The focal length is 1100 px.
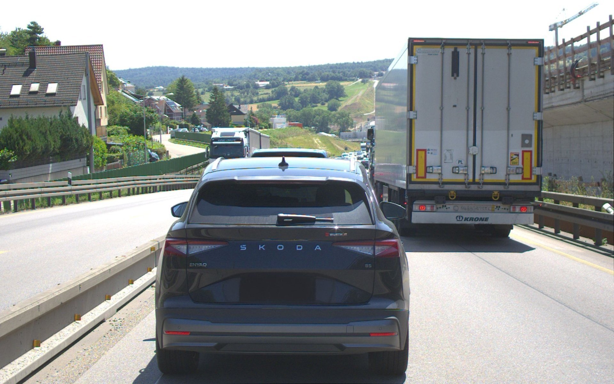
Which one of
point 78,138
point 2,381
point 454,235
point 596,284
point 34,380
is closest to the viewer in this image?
point 2,381

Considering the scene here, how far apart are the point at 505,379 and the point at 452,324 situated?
2.80 metres

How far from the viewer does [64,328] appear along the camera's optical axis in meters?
9.16

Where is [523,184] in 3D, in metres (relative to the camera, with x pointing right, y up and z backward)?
(4.07, 0.06, -20.43)

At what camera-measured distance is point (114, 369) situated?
8466 millimetres

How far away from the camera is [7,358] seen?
24.5ft

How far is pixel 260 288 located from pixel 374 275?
73 centimetres

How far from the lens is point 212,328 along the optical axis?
271 inches

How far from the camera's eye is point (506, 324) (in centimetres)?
1096

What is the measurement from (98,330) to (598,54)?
26880 mm

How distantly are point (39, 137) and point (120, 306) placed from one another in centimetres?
5841

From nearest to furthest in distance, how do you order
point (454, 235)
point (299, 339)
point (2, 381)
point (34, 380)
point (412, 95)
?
point (299, 339) < point (2, 381) < point (34, 380) < point (412, 95) < point (454, 235)

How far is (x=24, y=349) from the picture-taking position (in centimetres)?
792

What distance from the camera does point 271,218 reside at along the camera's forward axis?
7.09 metres

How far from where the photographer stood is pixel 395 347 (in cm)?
700

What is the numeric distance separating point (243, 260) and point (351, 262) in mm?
698

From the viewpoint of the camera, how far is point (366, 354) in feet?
22.9

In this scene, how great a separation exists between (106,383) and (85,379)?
1.02 feet

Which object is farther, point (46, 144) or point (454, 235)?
point (46, 144)

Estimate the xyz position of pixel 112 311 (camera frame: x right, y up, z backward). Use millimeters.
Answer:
(-1918, -1219, -10941)

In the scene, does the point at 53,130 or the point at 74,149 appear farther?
the point at 74,149

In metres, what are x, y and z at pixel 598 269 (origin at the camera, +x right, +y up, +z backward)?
(4.49, -1.24, -16.76)

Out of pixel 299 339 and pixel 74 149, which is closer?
pixel 299 339
